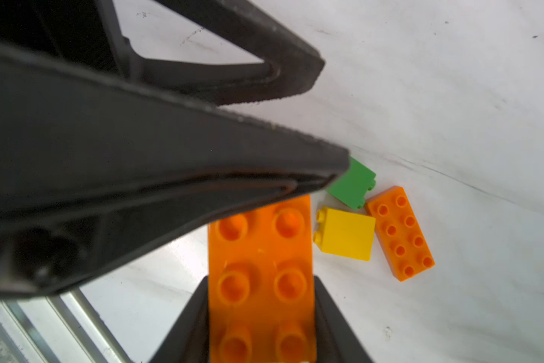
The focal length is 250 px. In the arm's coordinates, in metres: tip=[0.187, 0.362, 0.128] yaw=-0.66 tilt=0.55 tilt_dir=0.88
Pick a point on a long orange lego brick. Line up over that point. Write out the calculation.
Long orange lego brick: at (260, 247)
Where the gripper would land: (261, 295)
Gap right in the picture ≈ -0.001 m
Gap up in the picture ≈ 0.021 m
Picture right, in the arm's axes = (cos(yaw), sin(yaw)) = (cos(-0.66), sin(-0.66)) = (0.790, -0.613)
Picture up, in the arm's axes = (-sin(yaw), cos(yaw)) = (0.613, 0.790)
Move = gap right × picture right + gap up × picture up = -0.001 × (0.790, -0.613) + 0.021 × (0.613, 0.790) = (0.012, 0.017) m
Goal = tip + move = (0.187, 0.362) + (0.012, 0.017) = (0.199, 0.379) m
Distance to move = √(0.012² + 0.017²) = 0.021 m
Lined up before the move (within 0.02 m)? 0.021 ≥ 0.02, so no
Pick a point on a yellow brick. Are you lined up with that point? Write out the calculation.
Yellow brick: at (346, 233)
Where the gripper would land: (261, 295)
Gap right in the picture ≈ 0.067 m
Gap up in the picture ≈ 0.000 m
Picture right, in the arm's axes = (cos(yaw), sin(yaw)) = (cos(-0.66), sin(-0.66)) = (0.790, -0.613)
Picture up, in the arm's axes = (-sin(yaw), cos(yaw)) = (0.613, 0.790)
Move = gap right × picture right + gap up × picture up = 0.067 × (0.790, -0.613) + 0.000 × (0.613, 0.790) = (0.053, -0.041) m
Goal = tip + move = (0.187, 0.362) + (0.053, -0.041) = (0.240, 0.321) m
Distance to move = √(0.053² + (-0.041)²) = 0.067 m
Lined up (within 0.02 m)? 0.067 ≥ 0.02, so no
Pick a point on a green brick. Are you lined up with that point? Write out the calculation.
Green brick: at (352, 184)
Where the gripper would land: (261, 295)
Gap right in the picture ≈ 0.073 m
Gap up in the picture ≈ 0.035 m
Picture right, in the arm's axes = (cos(yaw), sin(yaw)) = (cos(-0.66), sin(-0.66)) = (0.790, -0.613)
Picture up, in the arm's axes = (-sin(yaw), cos(yaw)) = (0.613, 0.790)
Move = gap right × picture right + gap up × picture up = 0.073 × (0.790, -0.613) + 0.035 × (0.613, 0.790) = (0.079, -0.017) m
Goal = tip + move = (0.187, 0.362) + (0.079, -0.017) = (0.266, 0.345) m
Distance to move = √(0.079² + (-0.017)²) = 0.081 m
Lined up (within 0.02 m)? 0.081 ≥ 0.02, so no
